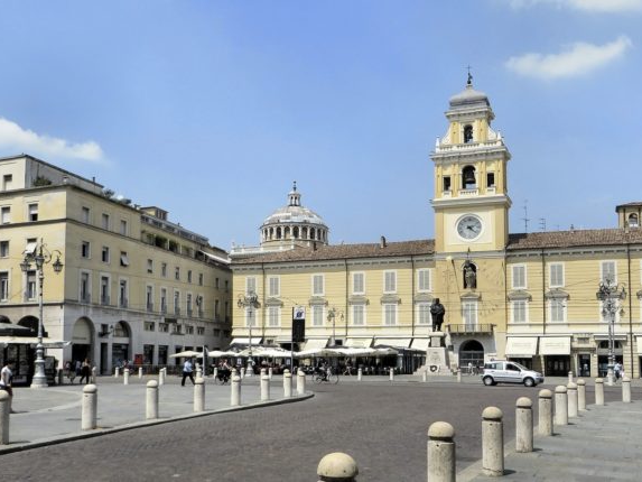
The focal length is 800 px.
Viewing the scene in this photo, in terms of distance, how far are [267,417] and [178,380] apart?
27067mm

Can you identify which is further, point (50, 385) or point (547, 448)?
point (50, 385)

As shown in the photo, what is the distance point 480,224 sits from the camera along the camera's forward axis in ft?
201

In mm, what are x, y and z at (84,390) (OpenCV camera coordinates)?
(-4663, 2955, 15981)

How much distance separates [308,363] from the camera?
208 feet

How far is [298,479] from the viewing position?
996 cm

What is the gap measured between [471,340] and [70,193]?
101ft

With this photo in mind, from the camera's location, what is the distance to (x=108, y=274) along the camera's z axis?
187ft

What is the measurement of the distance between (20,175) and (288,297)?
76.3 ft

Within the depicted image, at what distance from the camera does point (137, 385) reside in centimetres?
3735

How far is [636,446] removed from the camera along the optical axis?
42.5 ft

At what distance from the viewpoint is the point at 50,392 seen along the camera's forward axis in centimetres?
3037

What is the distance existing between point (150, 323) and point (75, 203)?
12578mm

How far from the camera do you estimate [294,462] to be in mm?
11346

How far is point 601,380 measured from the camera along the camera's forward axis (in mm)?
22670

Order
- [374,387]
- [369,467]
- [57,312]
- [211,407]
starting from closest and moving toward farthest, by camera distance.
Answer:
[369,467], [211,407], [374,387], [57,312]

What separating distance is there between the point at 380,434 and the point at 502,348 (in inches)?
1791

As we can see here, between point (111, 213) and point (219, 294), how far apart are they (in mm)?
19073

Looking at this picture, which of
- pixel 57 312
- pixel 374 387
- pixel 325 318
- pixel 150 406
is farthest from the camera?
pixel 325 318

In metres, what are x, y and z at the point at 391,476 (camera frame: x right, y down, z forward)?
(0.91, 3.03, 10.24)

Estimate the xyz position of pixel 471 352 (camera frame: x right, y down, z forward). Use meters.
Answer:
(11.42, 8.49, 60.36)

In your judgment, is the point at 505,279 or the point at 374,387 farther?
the point at 505,279

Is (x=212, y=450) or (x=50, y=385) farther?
(x=50, y=385)
